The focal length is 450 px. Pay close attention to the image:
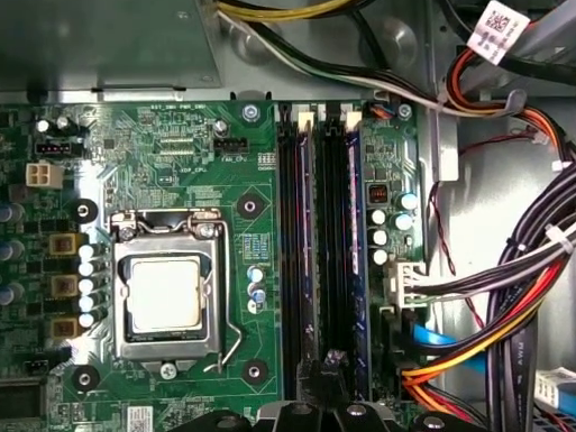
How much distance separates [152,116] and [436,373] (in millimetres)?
163

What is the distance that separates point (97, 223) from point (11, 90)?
0.256 ft

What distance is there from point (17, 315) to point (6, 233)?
0.04 meters

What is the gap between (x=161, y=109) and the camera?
205 mm

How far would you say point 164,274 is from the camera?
0.646 feet

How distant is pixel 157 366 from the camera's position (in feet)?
0.65

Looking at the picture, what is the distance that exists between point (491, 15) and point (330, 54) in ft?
0.32

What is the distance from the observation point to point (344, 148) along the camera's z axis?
0.20 m

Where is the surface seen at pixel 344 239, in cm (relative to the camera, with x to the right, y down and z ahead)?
(2.5, 1.0, 19.7)

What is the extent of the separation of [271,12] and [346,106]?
0.05 m

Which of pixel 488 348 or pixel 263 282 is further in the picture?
pixel 263 282

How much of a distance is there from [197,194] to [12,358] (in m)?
0.11

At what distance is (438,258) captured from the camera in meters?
0.22

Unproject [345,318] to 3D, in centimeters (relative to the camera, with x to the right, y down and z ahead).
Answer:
(2.6, 4.6, 20.0)

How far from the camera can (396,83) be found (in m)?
0.20

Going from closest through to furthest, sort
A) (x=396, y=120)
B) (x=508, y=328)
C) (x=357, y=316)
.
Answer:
(x=508, y=328), (x=357, y=316), (x=396, y=120)

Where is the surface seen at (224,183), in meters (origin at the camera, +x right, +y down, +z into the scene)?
(-0.029, -0.015, 0.205)

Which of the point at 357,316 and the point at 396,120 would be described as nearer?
the point at 357,316

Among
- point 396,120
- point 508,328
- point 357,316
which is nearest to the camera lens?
point 508,328

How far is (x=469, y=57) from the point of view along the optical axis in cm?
17.9

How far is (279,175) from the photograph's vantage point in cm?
20.5

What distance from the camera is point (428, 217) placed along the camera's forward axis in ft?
0.72
